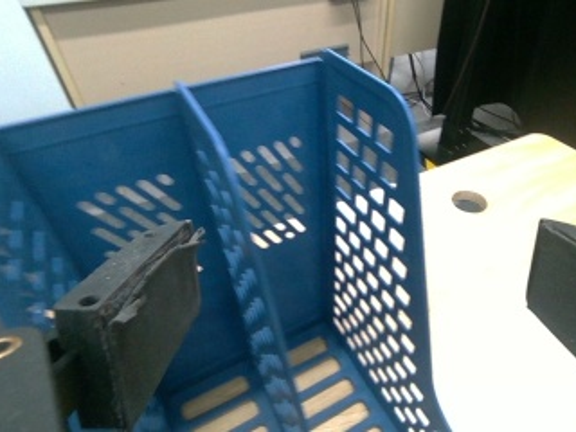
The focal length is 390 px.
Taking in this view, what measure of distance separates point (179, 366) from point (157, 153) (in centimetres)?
20.4

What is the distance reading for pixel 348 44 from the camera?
1582 mm

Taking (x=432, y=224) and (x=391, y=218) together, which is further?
(x=432, y=224)

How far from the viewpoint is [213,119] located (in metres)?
0.219

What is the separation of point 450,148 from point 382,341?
5.192 feet

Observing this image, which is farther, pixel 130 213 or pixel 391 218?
pixel 130 213

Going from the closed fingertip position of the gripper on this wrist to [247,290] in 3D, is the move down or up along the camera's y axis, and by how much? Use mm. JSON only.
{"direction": "down", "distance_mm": 33}

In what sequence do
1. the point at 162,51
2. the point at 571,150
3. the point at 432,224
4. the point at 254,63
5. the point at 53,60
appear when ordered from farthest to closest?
1. the point at 254,63
2. the point at 162,51
3. the point at 53,60
4. the point at 571,150
5. the point at 432,224

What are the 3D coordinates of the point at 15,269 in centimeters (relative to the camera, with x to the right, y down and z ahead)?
(-9.6, 1.9, 14.6)

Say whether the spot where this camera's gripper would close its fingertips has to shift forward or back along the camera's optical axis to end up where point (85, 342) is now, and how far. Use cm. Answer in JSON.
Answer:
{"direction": "back", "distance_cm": 4.8}

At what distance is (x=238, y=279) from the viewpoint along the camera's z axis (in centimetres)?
24.1

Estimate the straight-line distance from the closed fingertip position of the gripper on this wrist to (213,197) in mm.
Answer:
117

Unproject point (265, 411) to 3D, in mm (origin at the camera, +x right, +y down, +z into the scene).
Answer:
(-19, 167, 334)

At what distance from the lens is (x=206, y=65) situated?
55.98 inches

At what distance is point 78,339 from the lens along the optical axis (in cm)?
6.4

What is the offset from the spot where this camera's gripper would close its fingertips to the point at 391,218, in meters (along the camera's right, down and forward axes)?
(0.037, -0.006, 0.098)

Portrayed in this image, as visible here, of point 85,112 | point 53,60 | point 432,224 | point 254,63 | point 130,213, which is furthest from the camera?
point 254,63

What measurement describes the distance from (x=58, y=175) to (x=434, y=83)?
1620mm

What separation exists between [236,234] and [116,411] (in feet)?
0.396

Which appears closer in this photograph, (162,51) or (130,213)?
(130,213)

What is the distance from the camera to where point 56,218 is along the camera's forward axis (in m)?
0.213

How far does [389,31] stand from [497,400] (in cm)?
161.7

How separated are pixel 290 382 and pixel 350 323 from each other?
138mm

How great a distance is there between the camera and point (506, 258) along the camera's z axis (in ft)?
1.458

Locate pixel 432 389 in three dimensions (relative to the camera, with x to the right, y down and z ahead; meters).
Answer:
(0.091, 0.109, 0.236)

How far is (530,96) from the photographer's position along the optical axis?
1544 millimetres

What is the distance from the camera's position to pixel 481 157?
1.973 feet
